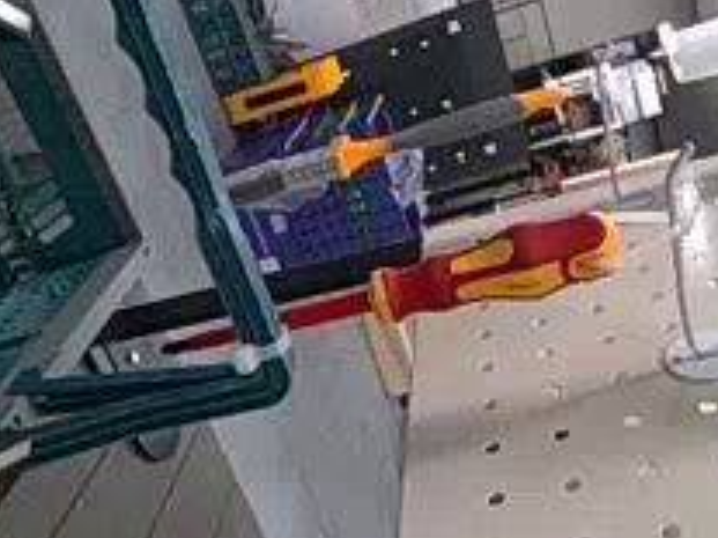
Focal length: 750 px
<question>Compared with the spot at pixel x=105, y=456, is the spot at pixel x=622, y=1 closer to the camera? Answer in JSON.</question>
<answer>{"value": false}</answer>
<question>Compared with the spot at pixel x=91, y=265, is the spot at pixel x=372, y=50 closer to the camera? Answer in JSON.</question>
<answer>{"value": false}</answer>
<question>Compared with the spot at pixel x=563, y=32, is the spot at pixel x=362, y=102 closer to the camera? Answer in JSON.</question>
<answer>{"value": true}</answer>
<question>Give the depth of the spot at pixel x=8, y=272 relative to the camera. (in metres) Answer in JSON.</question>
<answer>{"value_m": 0.41}</answer>
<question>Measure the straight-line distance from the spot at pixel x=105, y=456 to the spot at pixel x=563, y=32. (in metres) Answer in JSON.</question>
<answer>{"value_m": 5.54}</answer>
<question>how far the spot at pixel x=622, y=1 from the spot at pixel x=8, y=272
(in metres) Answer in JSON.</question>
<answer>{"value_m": 5.81}</answer>
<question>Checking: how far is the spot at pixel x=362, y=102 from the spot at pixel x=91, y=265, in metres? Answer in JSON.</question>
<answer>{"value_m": 2.72}</answer>
